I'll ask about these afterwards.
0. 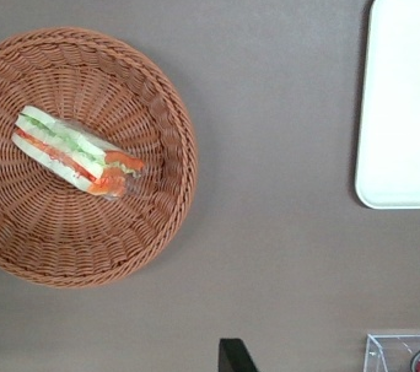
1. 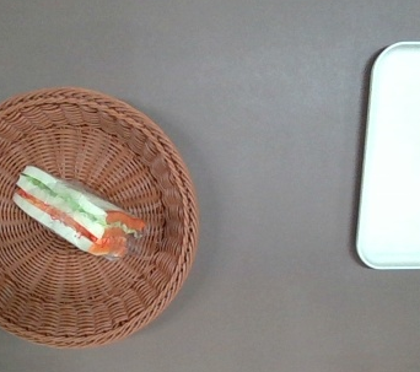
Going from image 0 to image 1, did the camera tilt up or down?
up
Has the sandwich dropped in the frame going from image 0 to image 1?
yes
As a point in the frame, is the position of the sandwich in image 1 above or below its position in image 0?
below
